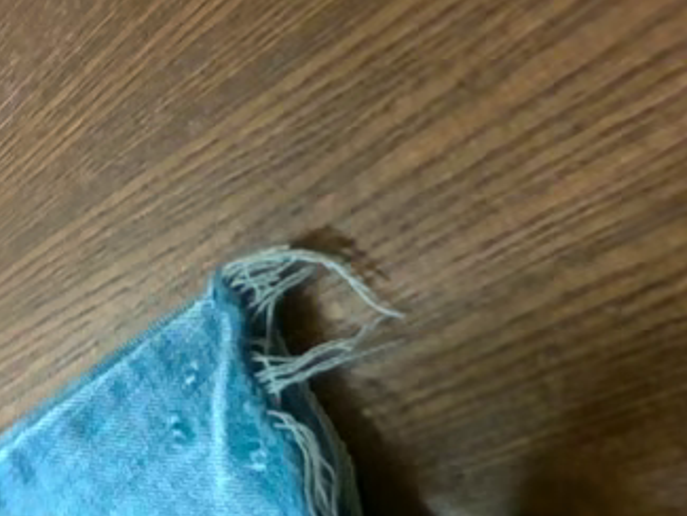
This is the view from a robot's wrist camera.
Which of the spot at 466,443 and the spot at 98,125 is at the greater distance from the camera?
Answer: The spot at 98,125.
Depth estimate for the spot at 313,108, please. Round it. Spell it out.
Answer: Five inches.
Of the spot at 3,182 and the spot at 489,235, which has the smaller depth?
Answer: The spot at 489,235.
